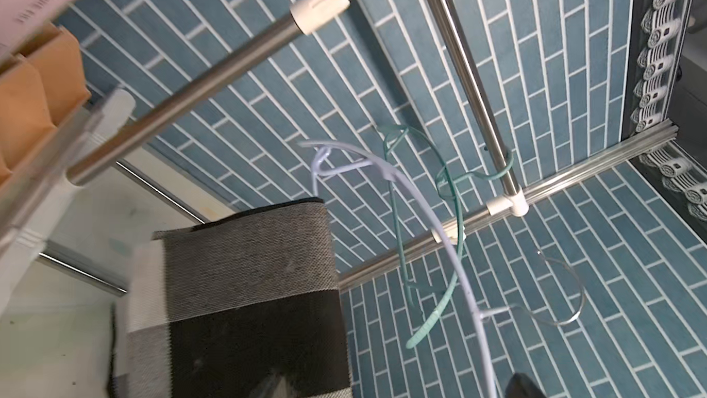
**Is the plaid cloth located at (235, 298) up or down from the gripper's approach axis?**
down

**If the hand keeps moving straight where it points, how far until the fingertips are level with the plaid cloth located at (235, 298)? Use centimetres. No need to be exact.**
17 cm

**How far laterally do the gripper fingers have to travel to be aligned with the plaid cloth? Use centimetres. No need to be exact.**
left by 14 cm

